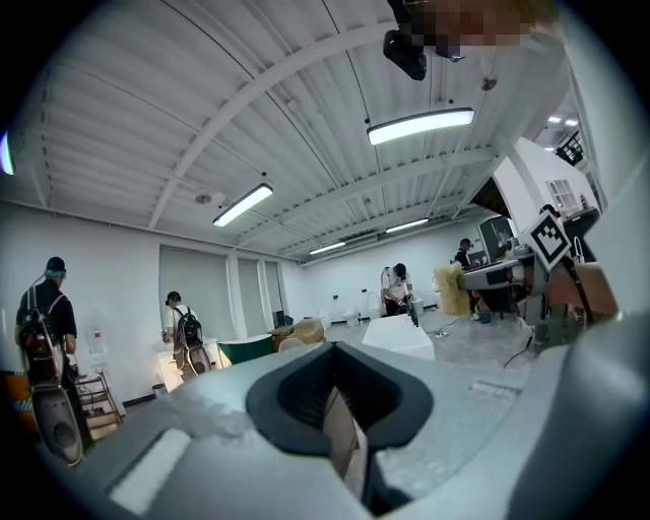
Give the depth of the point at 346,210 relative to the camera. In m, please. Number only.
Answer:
3.1
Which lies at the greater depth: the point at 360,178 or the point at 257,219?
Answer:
point at 257,219
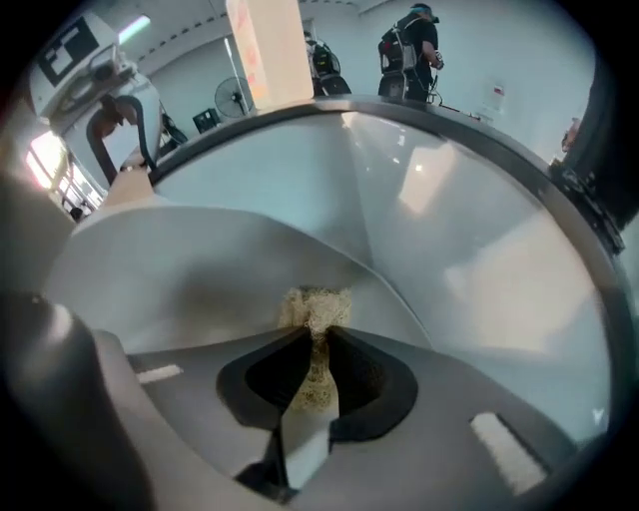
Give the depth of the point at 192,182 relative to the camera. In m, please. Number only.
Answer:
0.1
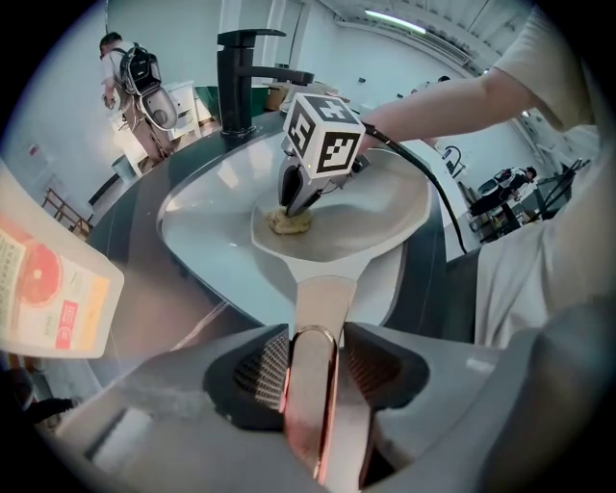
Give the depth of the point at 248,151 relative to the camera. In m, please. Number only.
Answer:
0.2
